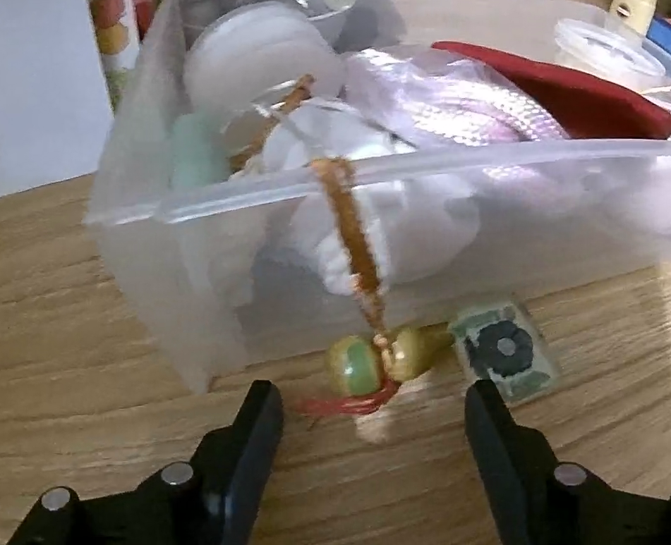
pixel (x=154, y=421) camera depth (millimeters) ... 123
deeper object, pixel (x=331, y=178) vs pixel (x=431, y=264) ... pixel (x=431, y=264)
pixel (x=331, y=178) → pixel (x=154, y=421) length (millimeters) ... 97
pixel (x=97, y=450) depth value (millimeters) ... 116
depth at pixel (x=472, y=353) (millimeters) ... 127
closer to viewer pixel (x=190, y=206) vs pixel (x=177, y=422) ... pixel (x=190, y=206)
